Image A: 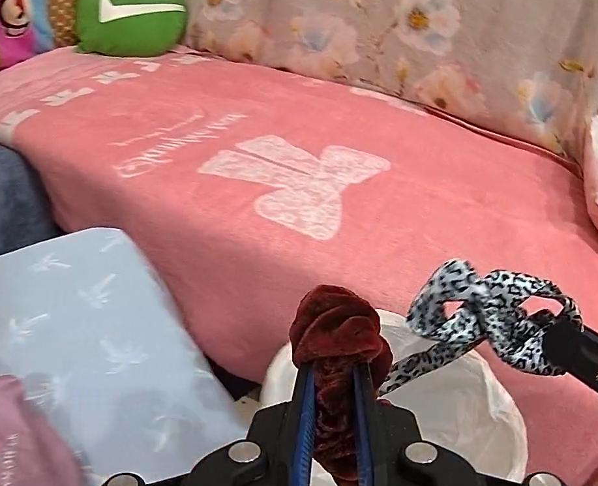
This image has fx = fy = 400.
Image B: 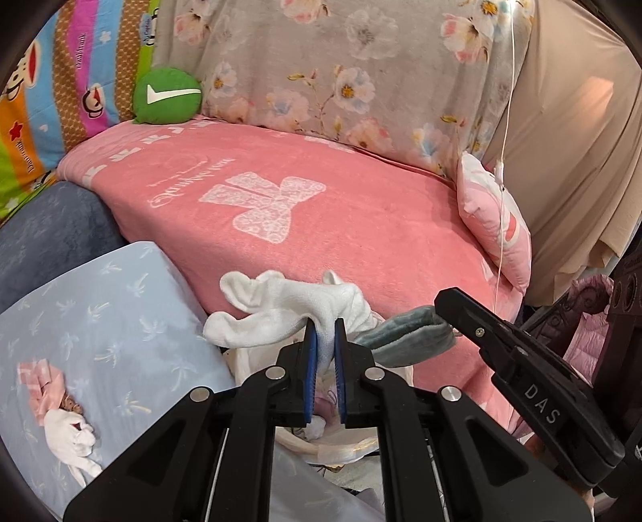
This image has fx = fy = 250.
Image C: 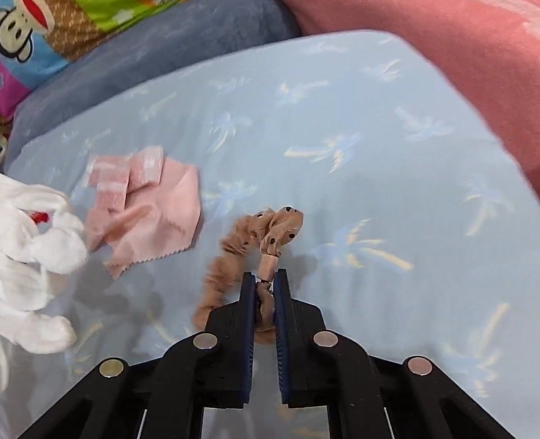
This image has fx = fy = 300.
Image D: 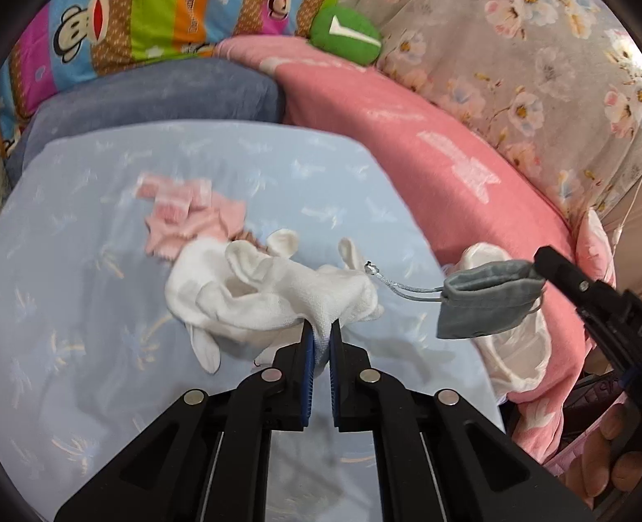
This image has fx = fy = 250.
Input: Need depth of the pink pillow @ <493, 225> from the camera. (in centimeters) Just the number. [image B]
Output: 52.3
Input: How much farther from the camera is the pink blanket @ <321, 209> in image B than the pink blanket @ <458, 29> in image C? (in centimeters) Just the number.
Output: 27.2
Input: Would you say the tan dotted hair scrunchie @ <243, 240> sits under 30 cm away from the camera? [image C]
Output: Yes
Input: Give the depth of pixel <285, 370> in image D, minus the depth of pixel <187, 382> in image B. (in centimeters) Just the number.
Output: -16.6
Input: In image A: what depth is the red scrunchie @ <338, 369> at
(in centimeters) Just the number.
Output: 11.5
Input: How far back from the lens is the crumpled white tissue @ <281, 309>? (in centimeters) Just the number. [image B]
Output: 13.5
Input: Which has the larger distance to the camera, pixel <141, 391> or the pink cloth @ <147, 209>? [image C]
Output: pink cloth @ <147, 209>
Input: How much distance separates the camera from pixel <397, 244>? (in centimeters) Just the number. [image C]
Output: 16.3
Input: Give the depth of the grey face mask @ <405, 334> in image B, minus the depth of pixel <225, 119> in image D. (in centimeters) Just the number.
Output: -39.4
